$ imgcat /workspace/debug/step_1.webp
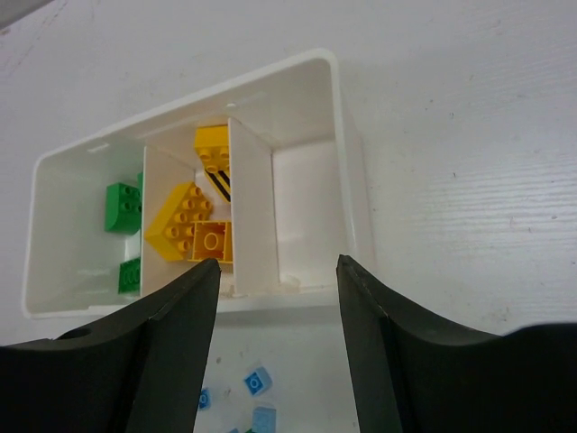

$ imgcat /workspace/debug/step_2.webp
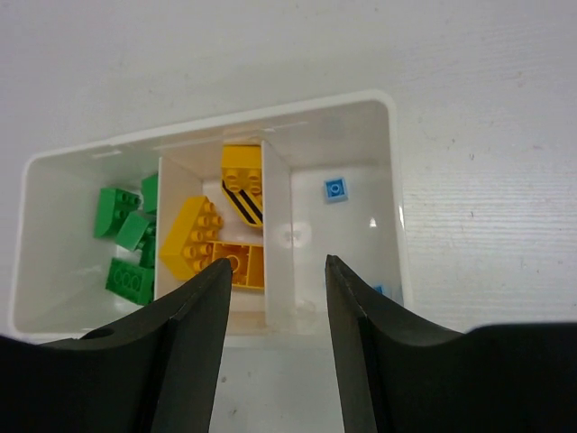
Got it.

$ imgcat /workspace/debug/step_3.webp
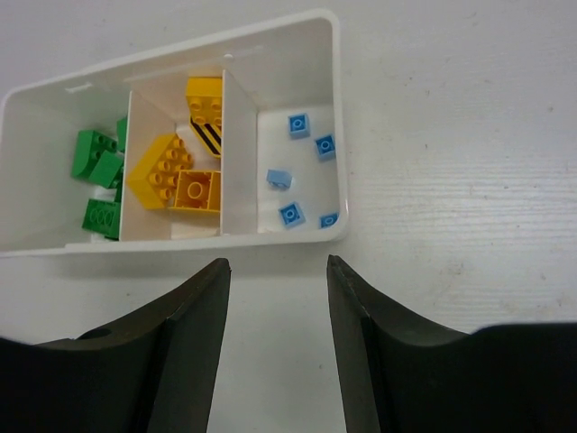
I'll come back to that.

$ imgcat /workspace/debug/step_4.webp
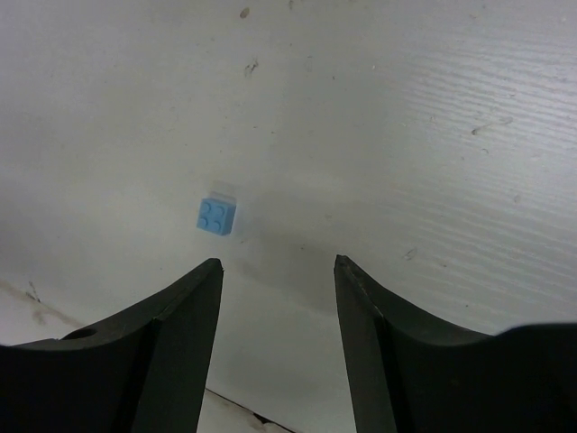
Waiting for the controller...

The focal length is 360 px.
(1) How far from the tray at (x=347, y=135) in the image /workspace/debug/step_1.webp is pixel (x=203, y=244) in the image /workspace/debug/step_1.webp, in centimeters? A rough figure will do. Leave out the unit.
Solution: 14
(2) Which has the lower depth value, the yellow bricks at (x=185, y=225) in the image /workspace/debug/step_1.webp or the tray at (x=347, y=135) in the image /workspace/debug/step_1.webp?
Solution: tray
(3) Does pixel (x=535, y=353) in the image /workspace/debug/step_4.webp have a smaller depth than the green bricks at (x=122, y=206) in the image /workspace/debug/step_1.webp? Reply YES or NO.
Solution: YES
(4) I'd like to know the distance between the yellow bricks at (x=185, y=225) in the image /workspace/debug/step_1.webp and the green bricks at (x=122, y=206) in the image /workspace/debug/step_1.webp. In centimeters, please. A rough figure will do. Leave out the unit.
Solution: 10
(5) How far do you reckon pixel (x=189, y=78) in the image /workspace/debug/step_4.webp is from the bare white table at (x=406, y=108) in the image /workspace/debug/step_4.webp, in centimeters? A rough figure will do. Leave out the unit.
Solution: 11
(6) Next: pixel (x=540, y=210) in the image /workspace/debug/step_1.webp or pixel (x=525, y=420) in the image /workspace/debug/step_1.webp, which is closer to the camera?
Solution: pixel (x=525, y=420) in the image /workspace/debug/step_1.webp
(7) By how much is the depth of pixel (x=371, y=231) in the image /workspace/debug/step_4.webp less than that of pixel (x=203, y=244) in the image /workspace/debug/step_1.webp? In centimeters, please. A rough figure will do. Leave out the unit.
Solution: 11
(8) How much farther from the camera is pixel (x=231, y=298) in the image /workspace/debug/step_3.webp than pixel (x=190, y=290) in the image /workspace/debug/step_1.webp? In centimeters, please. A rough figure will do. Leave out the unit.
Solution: 19
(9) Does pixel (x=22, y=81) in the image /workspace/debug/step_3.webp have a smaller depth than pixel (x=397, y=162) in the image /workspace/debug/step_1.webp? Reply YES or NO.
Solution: NO
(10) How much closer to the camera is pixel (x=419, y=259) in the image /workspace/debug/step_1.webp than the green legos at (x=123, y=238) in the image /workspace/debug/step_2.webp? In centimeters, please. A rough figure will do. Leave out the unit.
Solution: 6
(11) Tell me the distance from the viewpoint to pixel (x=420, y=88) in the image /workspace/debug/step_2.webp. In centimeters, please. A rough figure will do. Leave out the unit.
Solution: 29
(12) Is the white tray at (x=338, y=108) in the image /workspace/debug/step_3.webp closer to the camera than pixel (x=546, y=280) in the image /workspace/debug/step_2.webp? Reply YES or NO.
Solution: YES
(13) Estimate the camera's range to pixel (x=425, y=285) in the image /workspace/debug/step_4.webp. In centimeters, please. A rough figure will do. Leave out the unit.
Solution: 16
